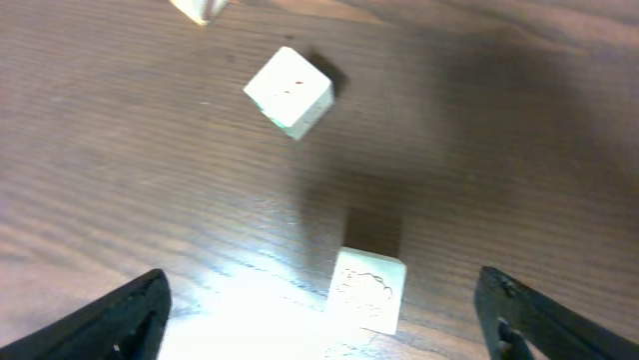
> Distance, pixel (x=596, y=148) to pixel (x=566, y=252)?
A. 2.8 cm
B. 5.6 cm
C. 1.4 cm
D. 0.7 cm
B
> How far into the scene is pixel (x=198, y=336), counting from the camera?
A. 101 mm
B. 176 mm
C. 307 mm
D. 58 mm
B
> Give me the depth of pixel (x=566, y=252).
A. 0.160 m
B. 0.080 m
A
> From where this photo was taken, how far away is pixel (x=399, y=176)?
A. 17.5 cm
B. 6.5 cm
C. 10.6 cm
A
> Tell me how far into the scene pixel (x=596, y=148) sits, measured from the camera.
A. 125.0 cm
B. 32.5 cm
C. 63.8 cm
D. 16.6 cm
D
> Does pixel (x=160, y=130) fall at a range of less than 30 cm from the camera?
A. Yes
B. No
A
